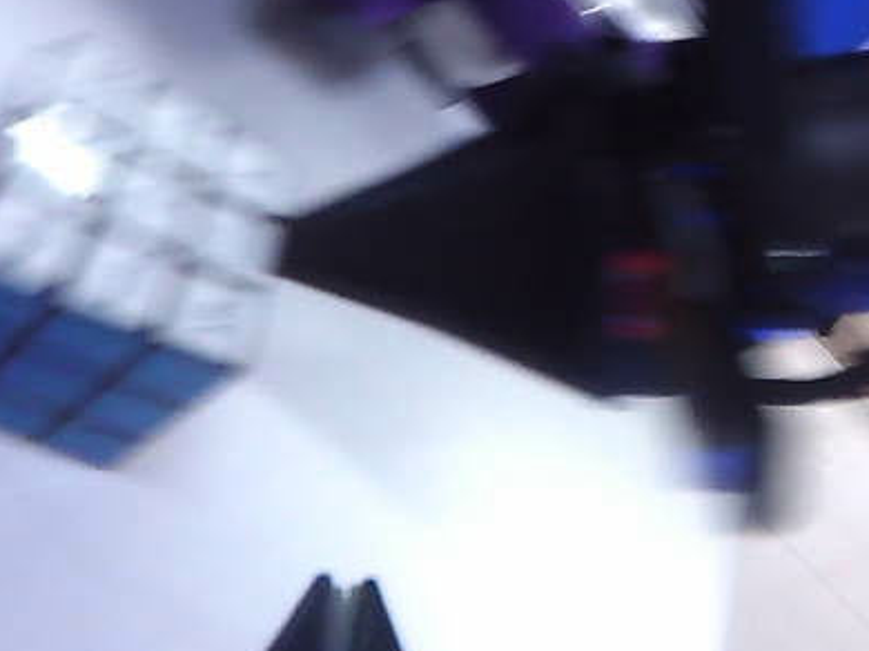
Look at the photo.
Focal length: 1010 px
Q: Does reaching the cube mean moving the hand left or right? Answer in JSON.
A: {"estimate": "left"}
Q: If we only count the gripper's forward direction, how far is the cube from the fingertips? Give it in meters. Answer in JSON.
A: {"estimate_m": 0.086}
